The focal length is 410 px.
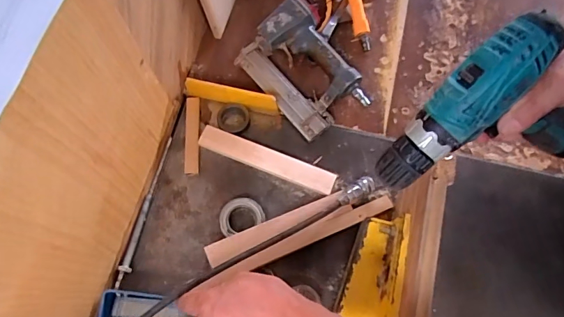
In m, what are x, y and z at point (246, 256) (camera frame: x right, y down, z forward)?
(-0.043, 0.119, 0.494)

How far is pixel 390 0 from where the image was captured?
0.70 m

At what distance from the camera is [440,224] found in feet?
1.39

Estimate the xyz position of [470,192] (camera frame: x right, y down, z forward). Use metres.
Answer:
(0.261, 0.047, 0.579)

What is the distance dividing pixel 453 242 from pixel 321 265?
17.7 centimetres

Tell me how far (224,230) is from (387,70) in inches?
13.86

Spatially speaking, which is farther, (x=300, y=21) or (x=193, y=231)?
(x=300, y=21)

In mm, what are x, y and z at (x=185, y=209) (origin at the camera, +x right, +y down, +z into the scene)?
(-134, 71, 567)

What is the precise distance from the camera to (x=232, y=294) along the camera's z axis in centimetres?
39.9

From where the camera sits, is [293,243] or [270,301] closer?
[270,301]

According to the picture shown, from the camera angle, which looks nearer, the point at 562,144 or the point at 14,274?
the point at 14,274

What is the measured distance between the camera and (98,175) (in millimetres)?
429

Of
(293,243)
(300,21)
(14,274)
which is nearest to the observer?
(14,274)

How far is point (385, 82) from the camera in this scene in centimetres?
64.1

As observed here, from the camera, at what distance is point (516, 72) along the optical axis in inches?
13.46

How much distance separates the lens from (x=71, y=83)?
0.36 metres

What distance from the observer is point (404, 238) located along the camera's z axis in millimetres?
463

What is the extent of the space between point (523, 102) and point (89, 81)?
0.39m

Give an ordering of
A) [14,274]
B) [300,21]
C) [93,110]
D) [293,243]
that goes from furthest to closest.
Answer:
1. [300,21]
2. [293,243]
3. [93,110]
4. [14,274]

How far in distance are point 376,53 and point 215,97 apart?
264mm

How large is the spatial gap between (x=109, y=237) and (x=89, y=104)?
18.0 centimetres

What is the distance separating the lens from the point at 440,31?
26.63 inches

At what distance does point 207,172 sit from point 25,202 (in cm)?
27.6
